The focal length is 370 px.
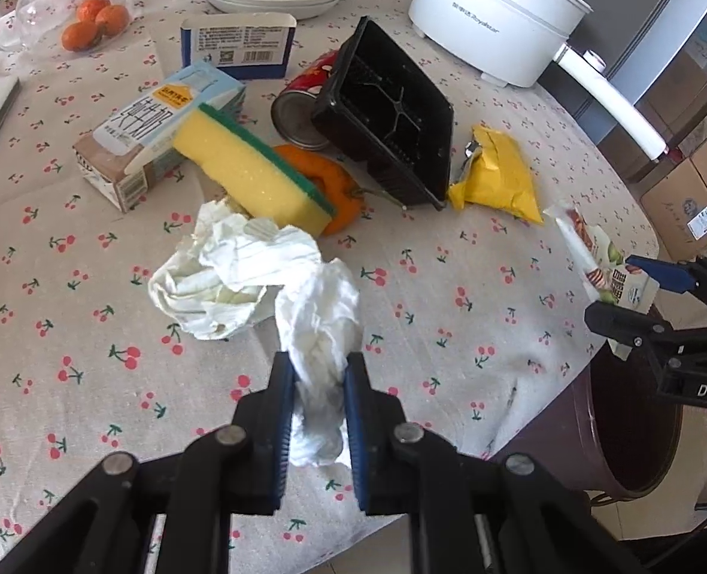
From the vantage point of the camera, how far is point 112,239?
0.185 metres

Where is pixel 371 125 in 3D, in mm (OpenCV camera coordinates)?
(14, -113, 243)

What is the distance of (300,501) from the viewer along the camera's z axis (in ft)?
0.530

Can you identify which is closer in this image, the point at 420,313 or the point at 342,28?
the point at 420,313

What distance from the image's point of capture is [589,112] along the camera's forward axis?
1.727 ft

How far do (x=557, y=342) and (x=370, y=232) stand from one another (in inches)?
6.37

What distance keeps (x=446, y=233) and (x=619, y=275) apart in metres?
0.130

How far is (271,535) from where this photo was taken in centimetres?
14.9

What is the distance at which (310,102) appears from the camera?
22.4cm

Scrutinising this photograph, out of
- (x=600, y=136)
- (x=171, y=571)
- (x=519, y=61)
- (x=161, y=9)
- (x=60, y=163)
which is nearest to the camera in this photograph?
(x=171, y=571)

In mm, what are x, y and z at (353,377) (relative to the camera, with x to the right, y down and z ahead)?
(0, 26, 103)

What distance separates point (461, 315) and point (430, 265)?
4.0 cm

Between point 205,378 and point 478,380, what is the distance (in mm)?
162

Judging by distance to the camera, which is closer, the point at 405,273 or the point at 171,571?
the point at 171,571

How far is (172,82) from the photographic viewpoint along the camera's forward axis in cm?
20.0

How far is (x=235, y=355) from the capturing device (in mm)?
185

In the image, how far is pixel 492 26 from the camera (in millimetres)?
338

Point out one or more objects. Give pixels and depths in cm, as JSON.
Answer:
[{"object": "sponge", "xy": [252, 169], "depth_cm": 16.2}, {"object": "tipped can", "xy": [295, 106], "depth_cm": 23.0}, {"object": "crumpled white tissue", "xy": [319, 333], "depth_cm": 11.8}]
